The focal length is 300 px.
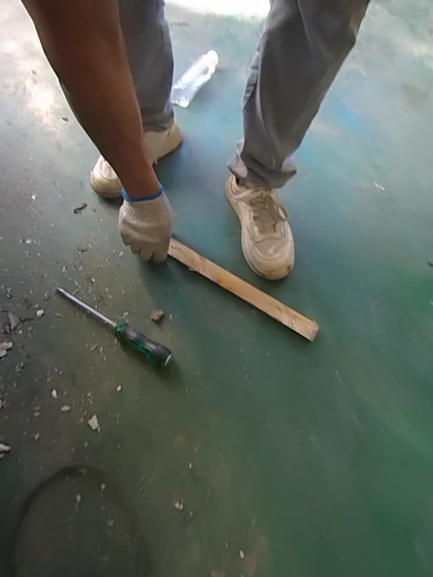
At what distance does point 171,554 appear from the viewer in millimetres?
432

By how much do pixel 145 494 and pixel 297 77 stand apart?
0.649 m

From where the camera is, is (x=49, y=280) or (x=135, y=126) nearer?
(x=135, y=126)

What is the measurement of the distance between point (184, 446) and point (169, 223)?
385 mm

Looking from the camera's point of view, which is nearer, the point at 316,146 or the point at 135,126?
the point at 135,126

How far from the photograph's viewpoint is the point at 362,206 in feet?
2.302

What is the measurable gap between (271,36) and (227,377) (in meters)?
0.512

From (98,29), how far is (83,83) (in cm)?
4.8

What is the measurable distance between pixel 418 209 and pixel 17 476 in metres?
0.937

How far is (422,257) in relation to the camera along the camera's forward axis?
64.5cm

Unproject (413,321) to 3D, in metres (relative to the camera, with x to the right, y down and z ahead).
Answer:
(0.373, 0.063, 0.572)

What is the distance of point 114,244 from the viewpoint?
642 mm

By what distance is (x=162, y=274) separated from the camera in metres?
0.609

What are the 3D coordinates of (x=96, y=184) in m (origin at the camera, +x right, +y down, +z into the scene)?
(-0.264, -0.229, 0.665)

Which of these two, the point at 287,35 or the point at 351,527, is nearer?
the point at 287,35

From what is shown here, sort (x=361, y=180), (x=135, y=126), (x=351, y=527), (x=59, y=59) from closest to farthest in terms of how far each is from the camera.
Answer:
(x=59, y=59) → (x=135, y=126) → (x=351, y=527) → (x=361, y=180)

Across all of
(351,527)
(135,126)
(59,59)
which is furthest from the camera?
(351,527)

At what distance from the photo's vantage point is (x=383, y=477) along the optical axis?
472 millimetres

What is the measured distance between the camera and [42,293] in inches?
23.49

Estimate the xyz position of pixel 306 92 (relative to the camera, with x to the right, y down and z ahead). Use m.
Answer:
(0.129, -0.282, 0.432)

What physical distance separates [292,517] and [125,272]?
20.04 inches

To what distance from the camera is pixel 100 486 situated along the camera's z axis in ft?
1.524

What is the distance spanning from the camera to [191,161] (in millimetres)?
753
